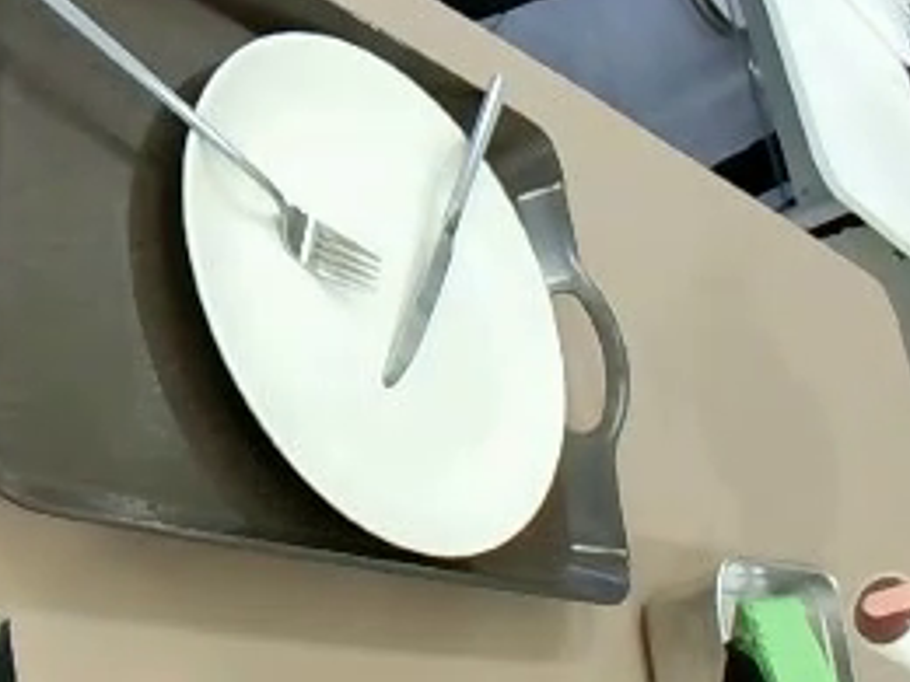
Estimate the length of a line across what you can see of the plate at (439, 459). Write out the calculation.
True size ≈ 25.3 cm
Edge pixels: (248, 44), (499, 544)
Size in the image = √((499 - 248)² + (544 - 44)²) = 559 px
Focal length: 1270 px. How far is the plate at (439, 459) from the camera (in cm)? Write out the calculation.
Distance = focal length × true size / size in the image = 1270 × 25.3 / 559 = 57.5 cm
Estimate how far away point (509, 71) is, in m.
0.788
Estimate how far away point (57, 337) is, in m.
0.453
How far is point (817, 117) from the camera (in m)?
1.345
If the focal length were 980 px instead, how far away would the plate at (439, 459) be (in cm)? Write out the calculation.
Distance = focal length × true size / size in the image = 980 × 25.3 / 559 = 44.4 cm
